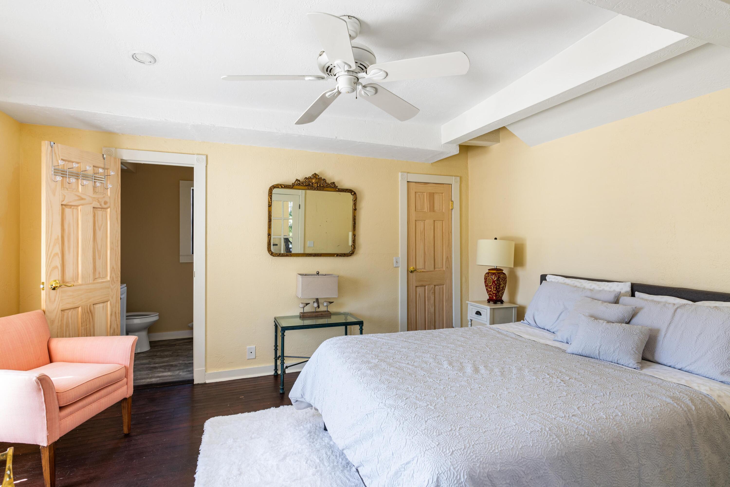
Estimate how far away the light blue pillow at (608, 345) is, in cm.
199.1
